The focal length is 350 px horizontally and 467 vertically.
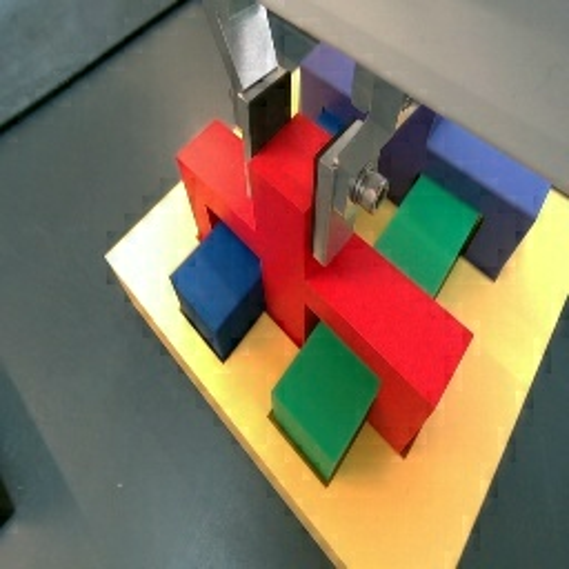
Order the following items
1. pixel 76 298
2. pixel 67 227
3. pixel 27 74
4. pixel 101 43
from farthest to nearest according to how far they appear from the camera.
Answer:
pixel 101 43 > pixel 27 74 > pixel 67 227 > pixel 76 298

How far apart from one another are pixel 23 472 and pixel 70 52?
0.323 meters

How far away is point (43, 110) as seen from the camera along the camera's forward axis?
0.363 meters

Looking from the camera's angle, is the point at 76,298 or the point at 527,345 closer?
the point at 527,345

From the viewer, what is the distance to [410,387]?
0.442ft

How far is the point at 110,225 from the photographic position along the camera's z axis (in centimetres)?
30.1

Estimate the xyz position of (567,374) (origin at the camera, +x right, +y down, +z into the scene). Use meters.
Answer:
(0.203, 0.048, 0.241)

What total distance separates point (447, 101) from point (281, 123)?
8.8cm

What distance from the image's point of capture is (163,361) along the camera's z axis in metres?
0.251

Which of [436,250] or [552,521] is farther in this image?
[552,521]

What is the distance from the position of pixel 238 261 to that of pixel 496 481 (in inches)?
7.52

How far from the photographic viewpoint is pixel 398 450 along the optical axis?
0.168 metres

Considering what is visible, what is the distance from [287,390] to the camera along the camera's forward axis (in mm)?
146

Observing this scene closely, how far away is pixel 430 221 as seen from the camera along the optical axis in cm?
19.3

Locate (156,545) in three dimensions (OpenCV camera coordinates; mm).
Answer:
(-73, 118, 207)

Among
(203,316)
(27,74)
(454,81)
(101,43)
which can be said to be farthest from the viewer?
(101,43)

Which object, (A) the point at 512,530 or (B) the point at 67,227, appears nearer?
(A) the point at 512,530

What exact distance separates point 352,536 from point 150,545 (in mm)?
125

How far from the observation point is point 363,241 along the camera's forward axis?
161 millimetres

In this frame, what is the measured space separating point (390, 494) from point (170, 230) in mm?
174

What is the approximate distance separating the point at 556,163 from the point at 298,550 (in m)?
0.200

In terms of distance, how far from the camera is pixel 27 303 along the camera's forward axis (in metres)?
0.273

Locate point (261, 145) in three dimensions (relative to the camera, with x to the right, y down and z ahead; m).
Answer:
(-0.007, -0.043, 0.143)
